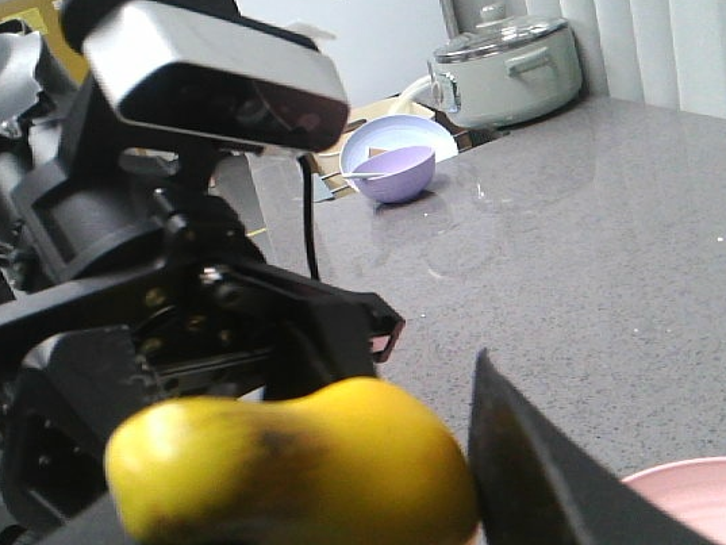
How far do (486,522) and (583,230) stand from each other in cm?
68.5

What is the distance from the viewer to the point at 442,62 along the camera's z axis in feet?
3.864

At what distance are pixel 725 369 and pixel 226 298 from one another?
16.20 inches

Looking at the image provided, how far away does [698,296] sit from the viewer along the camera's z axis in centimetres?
55.4

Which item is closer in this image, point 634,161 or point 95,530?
point 95,530

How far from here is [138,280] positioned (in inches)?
6.74

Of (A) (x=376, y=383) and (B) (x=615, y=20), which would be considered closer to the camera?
(A) (x=376, y=383)

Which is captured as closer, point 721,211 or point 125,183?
point 125,183

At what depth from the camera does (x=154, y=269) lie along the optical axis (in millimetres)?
174

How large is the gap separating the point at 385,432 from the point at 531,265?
612 mm

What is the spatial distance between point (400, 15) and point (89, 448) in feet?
5.553

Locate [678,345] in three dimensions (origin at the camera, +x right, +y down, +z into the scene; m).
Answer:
(0.235, 0.054, 0.508)

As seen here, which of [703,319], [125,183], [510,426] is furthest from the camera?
[703,319]

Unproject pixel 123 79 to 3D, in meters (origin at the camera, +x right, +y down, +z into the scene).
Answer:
(-0.059, -0.047, 0.161)

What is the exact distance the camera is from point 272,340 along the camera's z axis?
20.2 cm

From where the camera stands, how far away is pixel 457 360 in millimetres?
572

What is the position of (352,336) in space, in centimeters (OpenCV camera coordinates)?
(-0.3, 1.9, 20.0)

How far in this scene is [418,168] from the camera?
939 millimetres

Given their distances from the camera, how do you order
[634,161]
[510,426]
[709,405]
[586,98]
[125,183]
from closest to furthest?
[510,426] < [125,183] < [709,405] < [634,161] < [586,98]

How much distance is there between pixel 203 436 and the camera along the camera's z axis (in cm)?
7.5

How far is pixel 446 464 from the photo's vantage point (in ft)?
0.279

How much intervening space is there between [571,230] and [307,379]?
1.941ft
